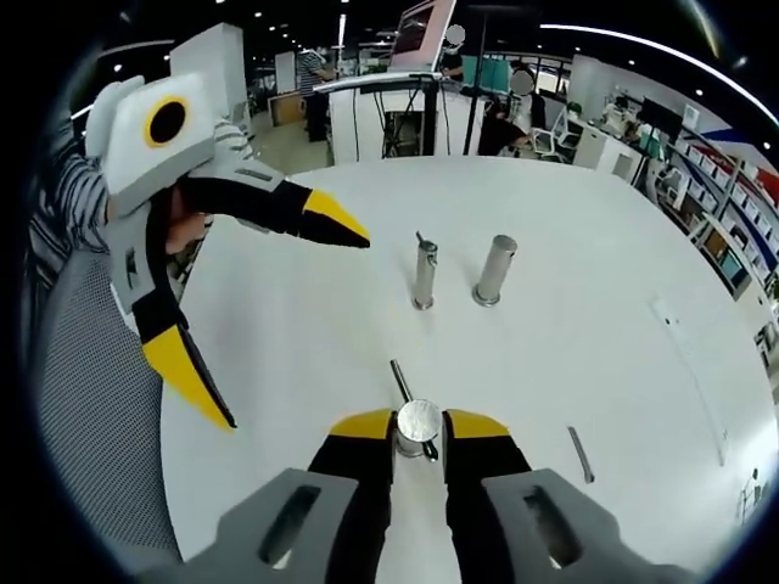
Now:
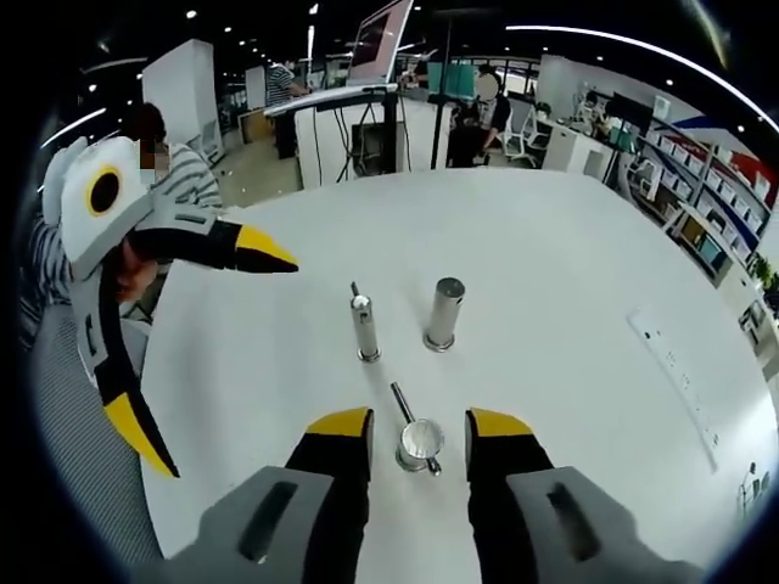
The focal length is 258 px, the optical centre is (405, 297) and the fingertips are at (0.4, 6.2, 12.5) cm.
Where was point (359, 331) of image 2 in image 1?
[421, 275]
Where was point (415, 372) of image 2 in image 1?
[464, 324]
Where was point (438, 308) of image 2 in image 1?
[491, 261]
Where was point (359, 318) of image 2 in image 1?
[426, 259]
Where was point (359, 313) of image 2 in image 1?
[427, 254]
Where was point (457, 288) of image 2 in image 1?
[510, 244]
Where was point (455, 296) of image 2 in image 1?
[509, 249]
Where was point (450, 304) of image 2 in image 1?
[503, 257]
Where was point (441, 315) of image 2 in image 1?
[493, 269]
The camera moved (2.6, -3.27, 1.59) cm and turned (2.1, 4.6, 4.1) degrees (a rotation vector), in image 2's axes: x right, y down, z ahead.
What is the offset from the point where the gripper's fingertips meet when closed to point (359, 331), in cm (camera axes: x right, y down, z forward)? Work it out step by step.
Match in image 1: (421, 275)
Lens distortion: small
Corrected for the turn = (421, 275) rotated by (-2.1, -4.6, -4.1) degrees = (399, 284)
Parallax in y = 284 − 331 = -47 px
Pixels from centre = 284 − 297 = -13 px
Depth = (focal length × move down − pixels from centre × move ahead) / parallax = (258 × (-3.27) − (-13) × 1.59) / (-47) = (-843.66 − (-20.67)) / (-47) = -822.99 / (-47) = 17.5 cm
Right of the camera = (x − centre x) × depth / focal length = (359 − 405) × 17.5 / 258 = -3.1 cm
Down from the camera = (y − centre y) × depth / focal length = (331 − 297) × 17.5 / 258 = 2.3 cm
From the fingertips = (right, down, depth) − fingertips = (-3.1, 2.3, 17.5) − (0.4, 6.2, 12.5) = (-3.5, -3.9, 5.0) cm
Between the fingers? no
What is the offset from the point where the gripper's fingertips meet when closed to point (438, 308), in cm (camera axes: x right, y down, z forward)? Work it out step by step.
Match in image 1: (491, 261)
Lens distortion: small
Corrected for the turn = (491, 261) rotated by (-2.1, -4.6, -4.1) degrees = (466, 266)
Parallax in y = 266 − 308 = -42 px
Pixels from centre = 266 − 297 = -31 px
Depth = (focal length × move down − pixels from centre × move ahead) / parallax = (258 × (-3.27) − (-31) × 1.59) / (-42) = (-843.66 − (-49.29)) / (-42) = -794.37 / (-42) = 18.9 cm
Right of the camera = (x − centre x) × depth / focal length = (438 − 405) × 18.9 / 258 = 2.4 cm
Down from the camera = (y − centre y) × depth / focal length = (308 − 297) × 18.9 / 258 = 0.8 cm
From the fingertips = (right, down, depth) − fingertips = (2.4, 0.8, 18.9) − (0.4, 6.2, 12.5) = (2.0, -5.4, 6.4) cm
Between the fingers? no
